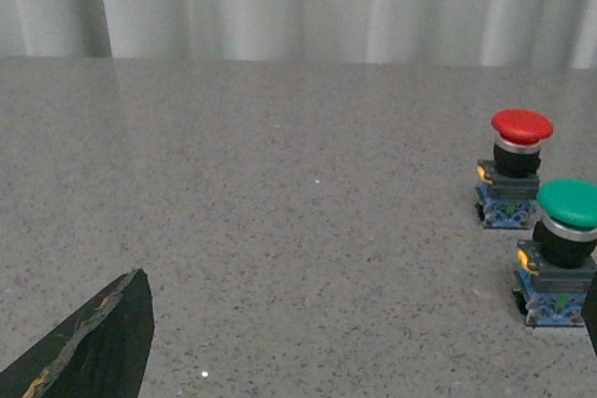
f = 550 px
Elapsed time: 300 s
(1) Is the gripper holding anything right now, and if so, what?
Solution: No, the gripper doesn't appear to be holding anything.
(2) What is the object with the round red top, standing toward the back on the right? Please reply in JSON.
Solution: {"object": "push button switch"}
(3) Going by the picture from the wrist, should the gripper shift up or shift down to point at the green button @ 567,267?
Solution: Move down in the image.
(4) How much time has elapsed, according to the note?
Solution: The elapsed time is 300 seconds.
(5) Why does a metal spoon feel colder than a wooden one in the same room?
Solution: Metal conducts heat away from your hand faster than wood does, so it feels colder.
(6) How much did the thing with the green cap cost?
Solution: Can't tell from the photo.
